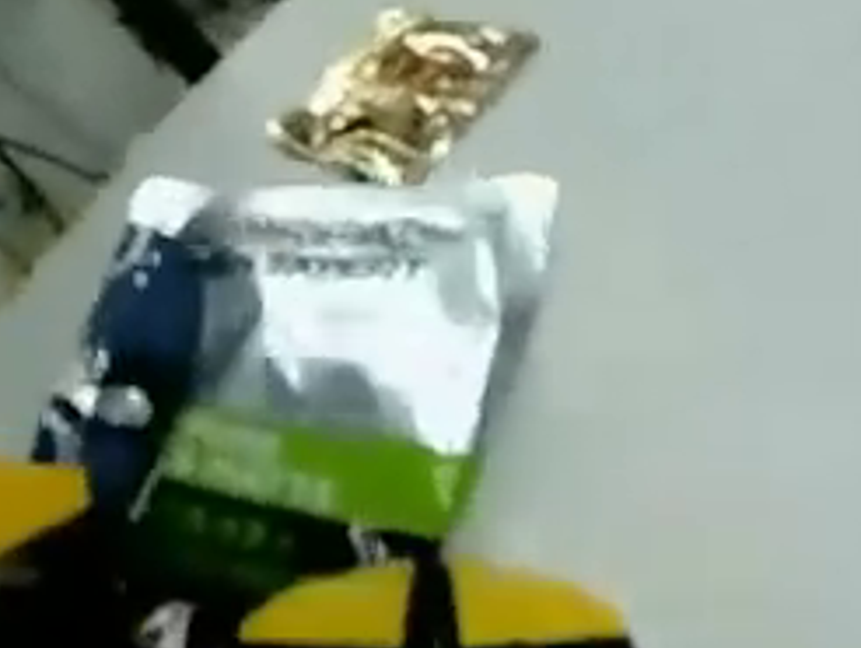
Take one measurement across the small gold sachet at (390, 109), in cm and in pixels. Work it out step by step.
Physical size ≈ 6.4 cm
Edges: (328, 170), (481, 21)
Size in the image = √((481 − 328)² + (170 − 21)²) = 214 px
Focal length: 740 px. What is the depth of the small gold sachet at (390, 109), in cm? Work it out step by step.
Distance = focal length × physical size / size in the image = 740 × 6.4 / 214 = 22.1 cm
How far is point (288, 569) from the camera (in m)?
0.132
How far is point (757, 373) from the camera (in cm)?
11.9
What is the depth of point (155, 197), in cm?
22.1
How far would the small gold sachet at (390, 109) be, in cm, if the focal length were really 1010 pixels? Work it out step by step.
Distance = focal length × physical size / size in the image = 1010 × 6.4 / 214 = 30.2 cm
